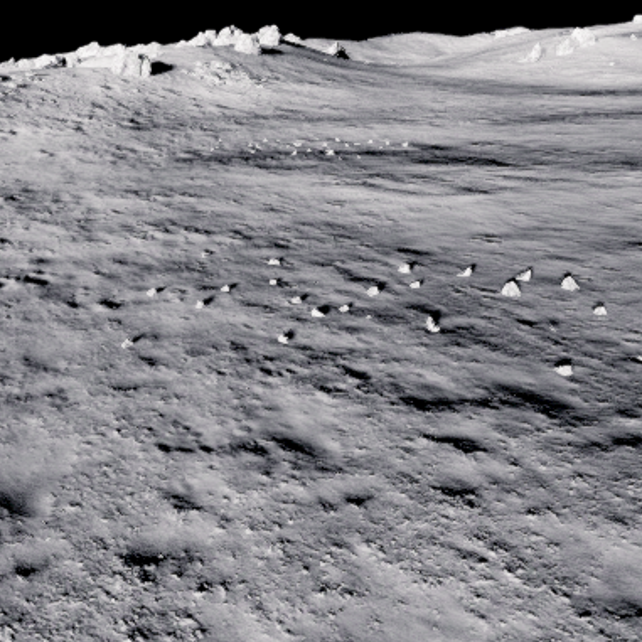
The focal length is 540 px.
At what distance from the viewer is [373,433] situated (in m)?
8.23

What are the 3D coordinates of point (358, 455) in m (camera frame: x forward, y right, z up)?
(7.73, 0.51, -1.97)

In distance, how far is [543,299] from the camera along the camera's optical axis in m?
13.2

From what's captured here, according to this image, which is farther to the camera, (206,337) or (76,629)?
(206,337)

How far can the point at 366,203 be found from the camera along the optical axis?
72.2ft

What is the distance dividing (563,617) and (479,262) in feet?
37.0

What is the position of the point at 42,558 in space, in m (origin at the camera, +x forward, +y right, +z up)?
(5.71, -3.31, -2.82)

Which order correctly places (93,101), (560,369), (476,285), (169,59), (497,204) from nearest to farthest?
(560,369) → (476,285) → (497,204) → (93,101) → (169,59)

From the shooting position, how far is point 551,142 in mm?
34466

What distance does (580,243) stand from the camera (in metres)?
17.1

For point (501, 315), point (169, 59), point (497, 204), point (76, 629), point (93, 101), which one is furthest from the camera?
point (169, 59)

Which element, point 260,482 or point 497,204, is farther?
point 497,204

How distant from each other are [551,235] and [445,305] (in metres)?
6.81

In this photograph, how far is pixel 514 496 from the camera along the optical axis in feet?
23.2

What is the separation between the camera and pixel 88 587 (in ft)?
17.7

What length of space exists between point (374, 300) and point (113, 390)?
647cm

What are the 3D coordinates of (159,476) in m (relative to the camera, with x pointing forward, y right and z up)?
(7.16, -2.29, -2.19)

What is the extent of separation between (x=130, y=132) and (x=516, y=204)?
2982cm

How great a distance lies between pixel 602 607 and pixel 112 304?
11305 mm

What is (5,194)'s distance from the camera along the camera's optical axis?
934 inches

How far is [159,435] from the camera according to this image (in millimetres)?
8035

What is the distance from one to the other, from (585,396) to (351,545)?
520 centimetres

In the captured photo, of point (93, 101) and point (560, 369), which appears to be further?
point (93, 101)
